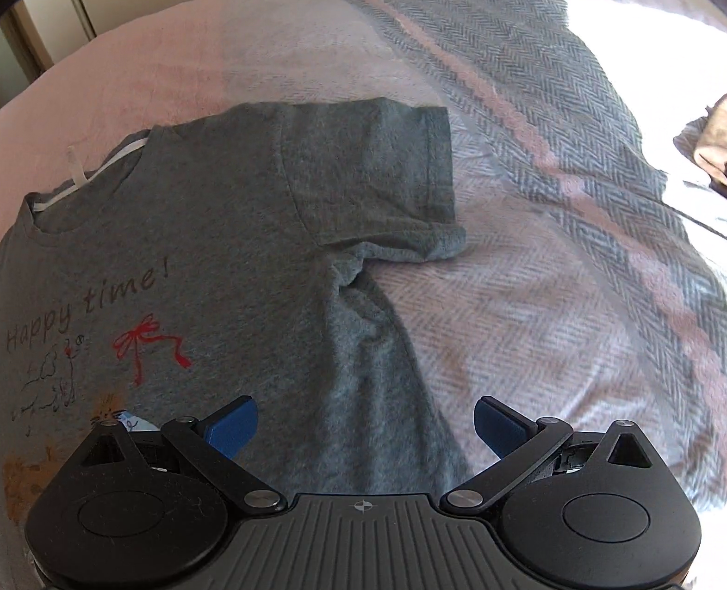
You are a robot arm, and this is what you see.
distance from the grey T-shirt seen at column 253, row 255 to the neckline seen at column 93, row 170? Report lengths in centimeters. 24.3 cm
Give the depth of the red bow seen at column 136, row 334 relative to the camera. Report lengths in centimeters. 18.6 cm
Work out how far the grey herringbone blanket seen at column 572, row 191 is from the red bow seen at column 136, row 334. Report lengths in centimeters. 32.6 cm
Which is more close to camera, the grey herringbone blanket seen at column 572, row 191 or the neckline seen at column 93, row 170? the grey herringbone blanket
